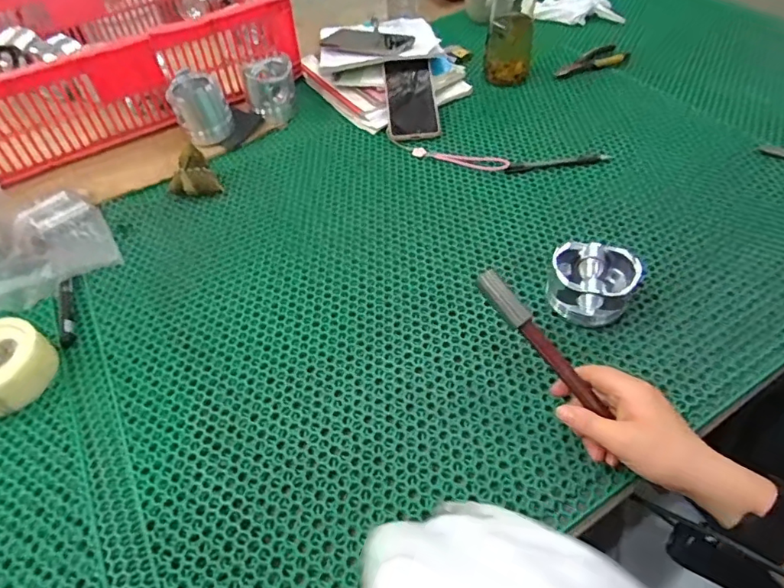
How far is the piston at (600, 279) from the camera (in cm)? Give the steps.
Endpoints: (548, 276), (643, 276)
Actual span ≈ 10.4 cm
Span in the image = 643 - 548 = 95 px
Focal length ≈ 500 px
Depth = focal length × actual span / span in the image = 500 × 10.4 / 95 = 54.7 cm
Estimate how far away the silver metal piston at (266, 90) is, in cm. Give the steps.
Endpoints: (276, 54), (276, 127)
Actual span ≈ 12.3 cm
Span in the image = 127 - 54 = 73 px
Depth = focal length × actual span / span in the image = 500 × 12.3 / 73 = 84.2 cm
